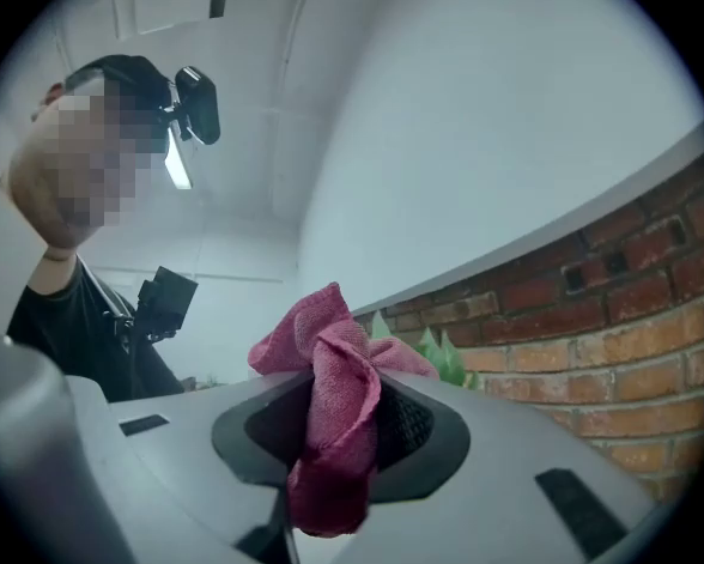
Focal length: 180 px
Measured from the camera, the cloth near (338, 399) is 85 mm away.
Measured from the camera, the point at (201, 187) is 1852 mm away.
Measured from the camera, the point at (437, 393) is 70 mm away.
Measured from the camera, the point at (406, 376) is 90 mm away.
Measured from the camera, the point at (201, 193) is 1958 mm away.
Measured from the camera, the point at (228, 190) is 2018 mm away.
